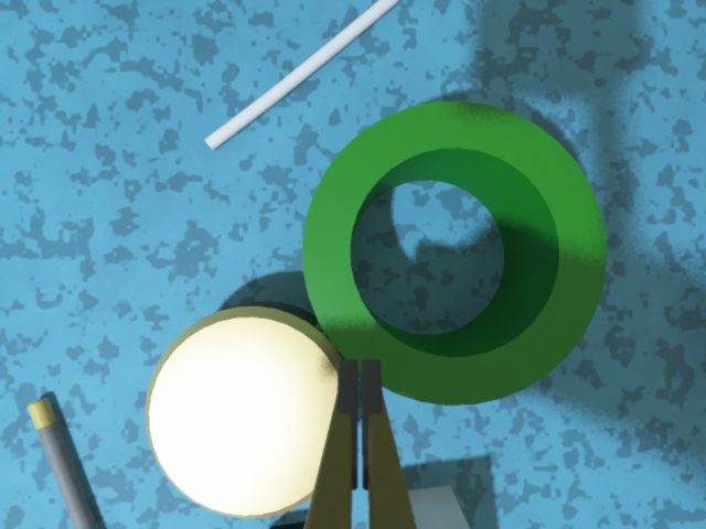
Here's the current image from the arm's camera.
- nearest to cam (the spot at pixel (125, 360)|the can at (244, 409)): can at (244, 409)
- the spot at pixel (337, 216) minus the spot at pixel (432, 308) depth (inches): -1.9
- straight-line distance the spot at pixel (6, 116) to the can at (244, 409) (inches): 7.3
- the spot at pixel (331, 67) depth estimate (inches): 7.2
